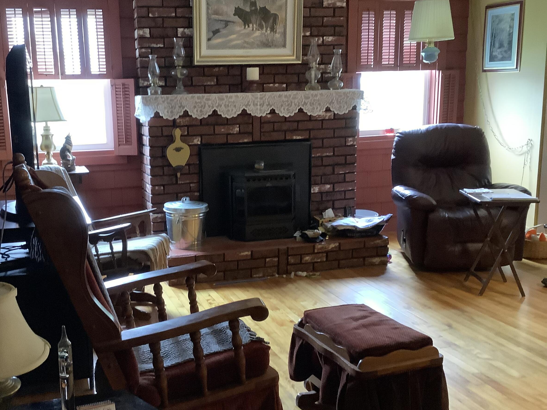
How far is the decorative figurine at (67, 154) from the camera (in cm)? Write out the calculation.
Edge pixels: (66, 135), (74, 171)
Physical size ≈ 28.9 cm
Size in the image = √((74 - 66)² + (171 - 135)²) = 37 px
Focal length ≈ 620 px
Distance from the camera = focal length × physical size / size in the image = 620 × 28.9 / 37 = 484.3 cm
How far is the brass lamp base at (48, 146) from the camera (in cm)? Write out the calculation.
Edge pixels: (45, 124), (49, 164)
Physical size ≈ 31.2 cm
Size in the image = √((49 - 45)² + (164 - 124)²) = 40 px
Distance from the camera = focal length × physical size / size in the image = 620 × 31.2 / 40 = 483.6 cm
